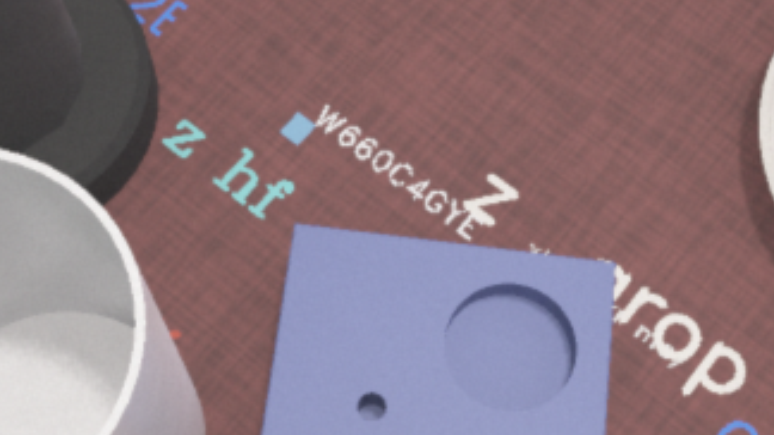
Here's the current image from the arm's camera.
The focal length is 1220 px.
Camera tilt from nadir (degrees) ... 23
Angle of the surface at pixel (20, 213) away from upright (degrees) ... 0
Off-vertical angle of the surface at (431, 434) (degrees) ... 90
